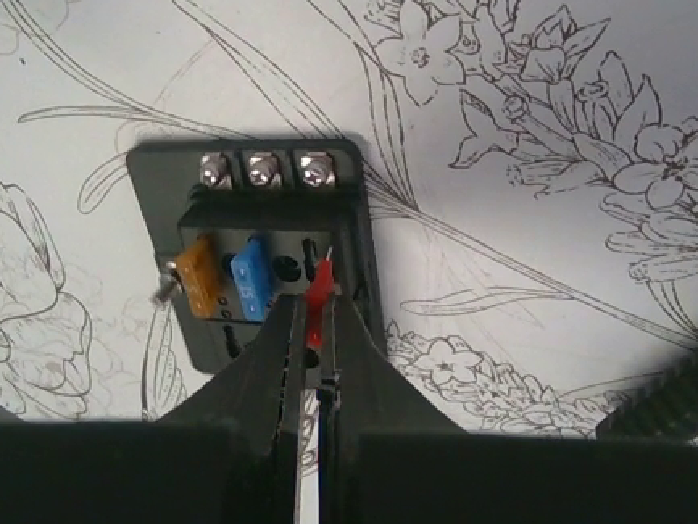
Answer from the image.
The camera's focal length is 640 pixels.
> How far from the camera would you say the surface at x=33, y=363 is, in centimetres? Number only.
26.1
> How far does the camera sit from the surface at x=473, y=357, in centimetres? Number only.
19.1
> I'd like to know the distance between the surface at x=260, y=239 and the surface at x=555, y=236. In centimetres, please. Number only.
7.5
